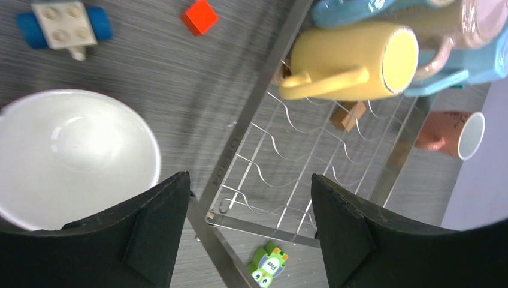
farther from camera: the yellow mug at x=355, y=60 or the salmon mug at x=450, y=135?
salmon mug
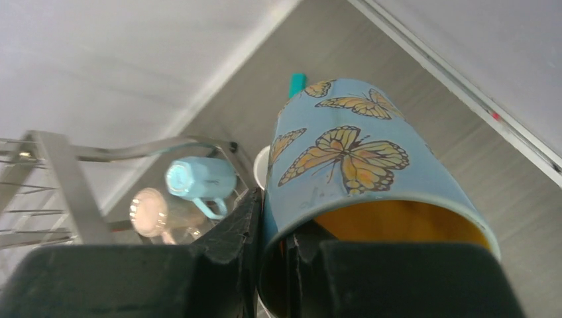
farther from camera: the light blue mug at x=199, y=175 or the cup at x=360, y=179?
light blue mug
